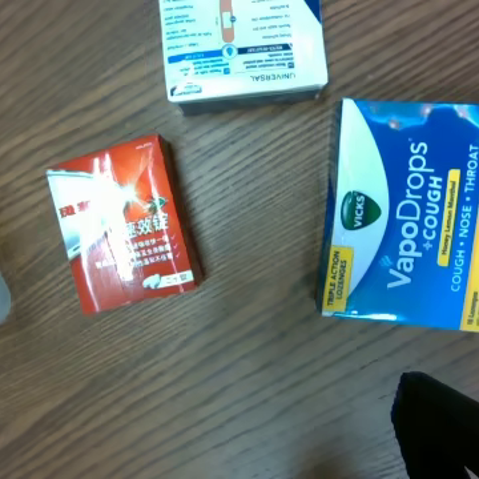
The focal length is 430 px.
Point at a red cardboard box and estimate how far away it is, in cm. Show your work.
Pixel: (131, 258)
Opposite edges: (102, 151), (142, 299)
Size in the image = √((142 - 102)² + (299 - 151)²) = 153 px
Actual size ≈ 8.5 cm
Depth = focal length · actual size / size in the image = 430 · 8.5 / 153 = 23.9 cm
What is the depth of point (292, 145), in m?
0.248
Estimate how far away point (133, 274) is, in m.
0.240
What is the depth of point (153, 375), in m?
0.276
